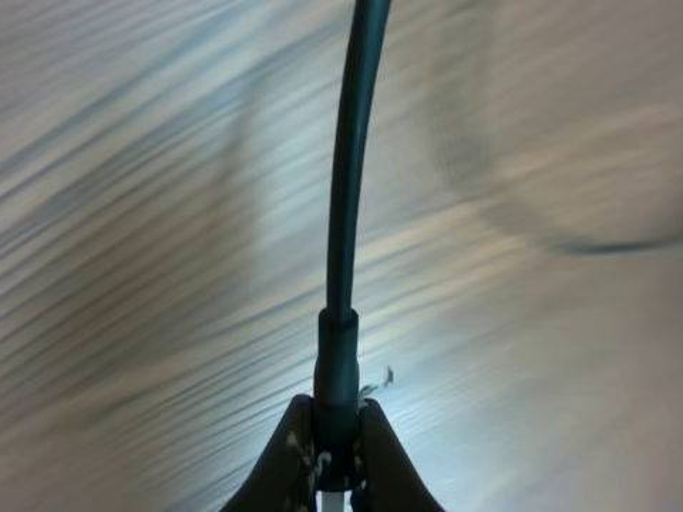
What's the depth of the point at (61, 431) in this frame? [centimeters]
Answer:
20.9 cm
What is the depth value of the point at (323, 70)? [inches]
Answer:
8.6 in
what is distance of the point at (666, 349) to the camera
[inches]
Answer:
12.1 in
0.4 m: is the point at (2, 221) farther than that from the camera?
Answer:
No
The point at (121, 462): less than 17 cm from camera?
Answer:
No
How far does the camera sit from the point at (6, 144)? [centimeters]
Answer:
18.7 cm
